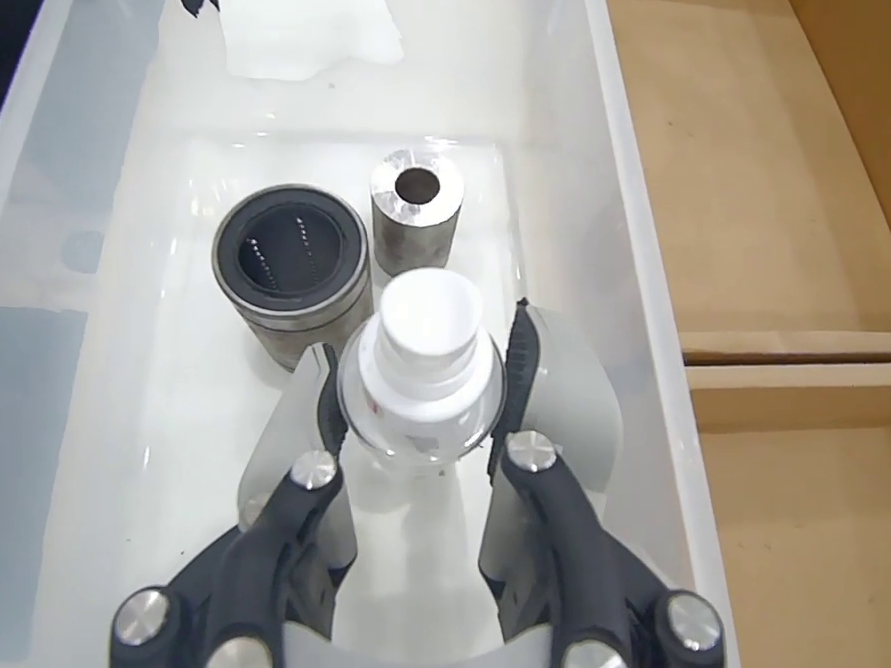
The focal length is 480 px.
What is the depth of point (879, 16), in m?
0.265
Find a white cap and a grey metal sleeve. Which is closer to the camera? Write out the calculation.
White cap: pixel (425, 369), depth ≈ 9.0 cm
Grey metal sleeve: pixel (415, 212), depth ≈ 18.8 cm
Depths: 9.0 < 18.8
Answer: white cap
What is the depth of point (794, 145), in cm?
28.1
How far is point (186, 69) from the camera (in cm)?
21.6
